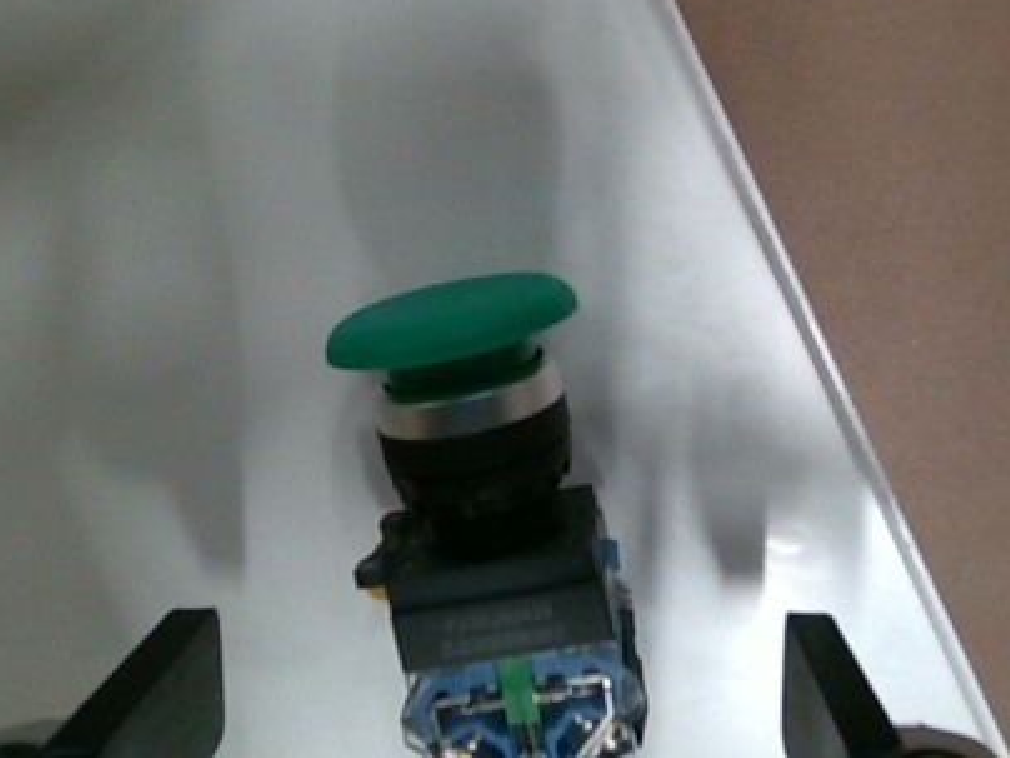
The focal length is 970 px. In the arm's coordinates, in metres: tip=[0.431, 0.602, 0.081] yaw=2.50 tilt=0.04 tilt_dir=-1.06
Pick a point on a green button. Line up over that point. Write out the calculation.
Green button: pixel (486, 509)
Going straight down, the gripper lands at: (514, 636)
Offset right in the image ≈ -0.002 m
Offset up in the image ≈ 0.029 m
Image right, in the arm's axes = (cos(yaw), sin(yaw)) = (cos(2.50), sin(2.50)) = (-0.801, 0.598)
Image up, in the arm's axes = (-sin(yaw), cos(yaw)) = (-0.598, -0.801)
Move = offset right * image right + offset up * image up = -0.002 * (-0.801, 0.598) + 0.029 * (-0.598, -0.801) = (-0.016, -0.024) m
New position = tip + move = (0.431, 0.602) + (-0.016, -0.024) = (0.415, 0.578) m
Length of the move = sqrt((-0.016)^2 + (-0.024)^2) = 0.029 m
Lined up already (within 0.02 m)? 0.029 >= 0.02, so no
